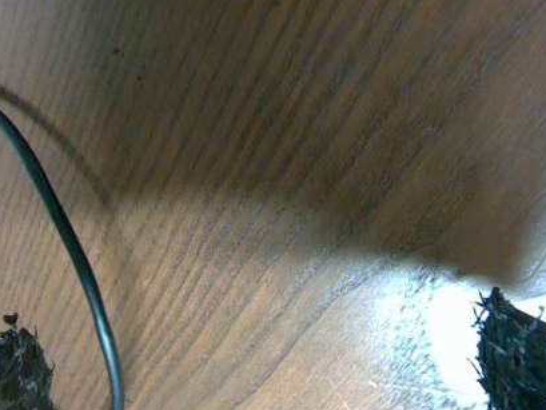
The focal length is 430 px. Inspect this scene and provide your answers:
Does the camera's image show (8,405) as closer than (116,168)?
Yes

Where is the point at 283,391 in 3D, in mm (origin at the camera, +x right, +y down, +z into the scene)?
(3, 63, 147)

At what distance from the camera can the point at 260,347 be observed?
0.145 m

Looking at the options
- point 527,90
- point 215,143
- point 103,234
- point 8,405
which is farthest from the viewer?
point 103,234

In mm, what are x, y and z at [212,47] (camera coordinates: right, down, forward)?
(-17, -45, 124)

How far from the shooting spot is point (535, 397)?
0.070 metres

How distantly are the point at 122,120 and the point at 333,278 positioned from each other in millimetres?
84

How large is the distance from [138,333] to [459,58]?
13.7 cm

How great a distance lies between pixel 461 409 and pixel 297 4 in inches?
4.87

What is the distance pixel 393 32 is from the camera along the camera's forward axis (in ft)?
0.361

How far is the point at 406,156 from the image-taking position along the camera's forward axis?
0.382 feet

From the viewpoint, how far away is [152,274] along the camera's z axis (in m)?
0.150

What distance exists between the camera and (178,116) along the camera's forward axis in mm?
133

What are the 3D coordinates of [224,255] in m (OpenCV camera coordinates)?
(-0.016, 0.016, 0.140)

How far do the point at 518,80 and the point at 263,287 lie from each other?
0.294ft

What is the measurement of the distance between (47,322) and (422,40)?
0.170 metres

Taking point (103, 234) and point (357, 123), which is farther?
point (103, 234)

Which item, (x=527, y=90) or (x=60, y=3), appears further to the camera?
(x=60, y=3)

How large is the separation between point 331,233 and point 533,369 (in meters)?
0.059

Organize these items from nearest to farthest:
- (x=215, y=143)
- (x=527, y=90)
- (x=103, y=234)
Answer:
(x=527, y=90)
(x=215, y=143)
(x=103, y=234)

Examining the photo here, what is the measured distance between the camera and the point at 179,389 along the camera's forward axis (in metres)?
0.160

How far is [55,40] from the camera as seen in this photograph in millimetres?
139

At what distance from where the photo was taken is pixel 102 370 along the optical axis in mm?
170
